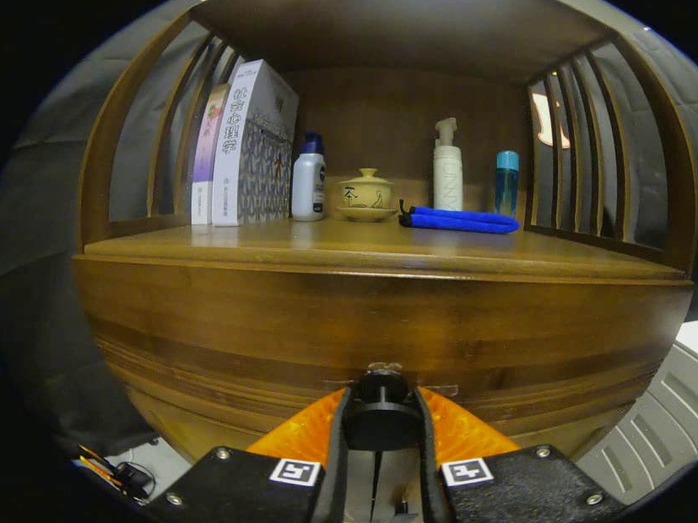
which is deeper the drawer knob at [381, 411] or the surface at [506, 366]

the surface at [506, 366]

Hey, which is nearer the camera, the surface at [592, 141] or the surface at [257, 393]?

the surface at [257, 393]

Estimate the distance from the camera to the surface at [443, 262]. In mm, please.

129 millimeters

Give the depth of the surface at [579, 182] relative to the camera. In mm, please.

263 millimeters

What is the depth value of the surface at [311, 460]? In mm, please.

69 millimeters

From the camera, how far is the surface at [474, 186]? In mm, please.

433 millimeters

